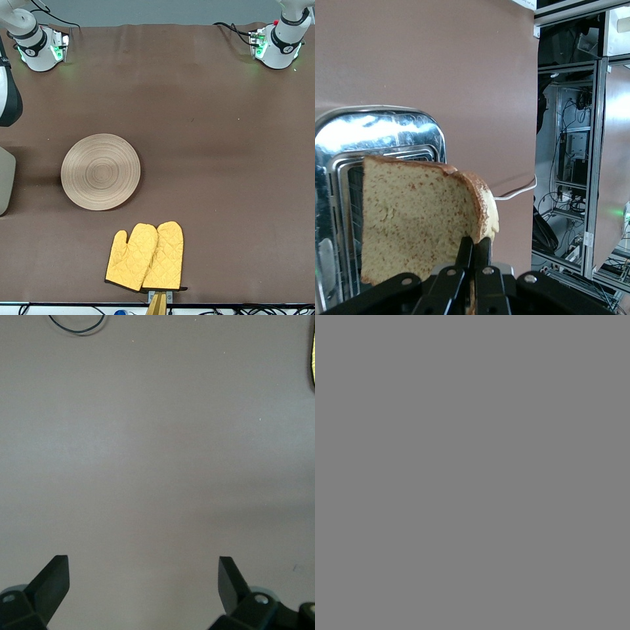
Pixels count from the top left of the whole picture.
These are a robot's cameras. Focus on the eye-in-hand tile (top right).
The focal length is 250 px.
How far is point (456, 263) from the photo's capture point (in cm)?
12.7

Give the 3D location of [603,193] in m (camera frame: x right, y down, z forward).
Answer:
(0.744, 0.203, 1.377)

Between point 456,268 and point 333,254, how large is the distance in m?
0.17

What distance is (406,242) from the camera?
192 mm

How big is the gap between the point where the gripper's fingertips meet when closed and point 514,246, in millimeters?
660

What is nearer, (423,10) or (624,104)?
(423,10)

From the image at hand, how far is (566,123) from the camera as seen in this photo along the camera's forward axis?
7.900 ft

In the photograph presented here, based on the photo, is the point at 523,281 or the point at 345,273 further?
the point at 345,273

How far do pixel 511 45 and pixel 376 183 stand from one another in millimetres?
575

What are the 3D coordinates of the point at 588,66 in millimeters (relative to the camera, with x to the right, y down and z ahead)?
(610, -477, 1283)

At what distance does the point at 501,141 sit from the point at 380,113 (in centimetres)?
44.5

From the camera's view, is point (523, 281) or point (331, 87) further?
point (331, 87)

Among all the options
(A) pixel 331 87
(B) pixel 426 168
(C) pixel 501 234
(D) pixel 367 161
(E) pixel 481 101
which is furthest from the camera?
(C) pixel 501 234

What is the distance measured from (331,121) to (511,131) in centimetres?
52.1

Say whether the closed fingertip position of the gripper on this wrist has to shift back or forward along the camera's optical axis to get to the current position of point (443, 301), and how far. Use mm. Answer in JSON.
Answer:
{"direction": "back", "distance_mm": 73}

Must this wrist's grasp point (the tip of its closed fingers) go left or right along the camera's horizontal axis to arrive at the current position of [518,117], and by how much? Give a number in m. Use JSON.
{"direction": "right", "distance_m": 0.129}

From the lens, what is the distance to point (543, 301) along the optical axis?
94mm

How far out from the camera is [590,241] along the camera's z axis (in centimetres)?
137.5

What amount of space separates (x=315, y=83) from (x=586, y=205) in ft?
4.47

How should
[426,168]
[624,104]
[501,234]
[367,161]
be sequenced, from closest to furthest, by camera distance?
[426,168]
[367,161]
[501,234]
[624,104]

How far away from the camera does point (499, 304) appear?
0.286 feet

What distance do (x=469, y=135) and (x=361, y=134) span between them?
1.168 feet

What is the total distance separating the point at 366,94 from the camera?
16.41 inches

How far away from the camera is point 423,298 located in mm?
94

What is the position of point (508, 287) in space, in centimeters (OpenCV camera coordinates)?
(1.6, 5.7, 11.0)

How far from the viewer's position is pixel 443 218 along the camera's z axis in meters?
0.17

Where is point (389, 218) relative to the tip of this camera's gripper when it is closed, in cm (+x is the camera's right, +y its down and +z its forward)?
(-6.6, -1.3, 3.6)
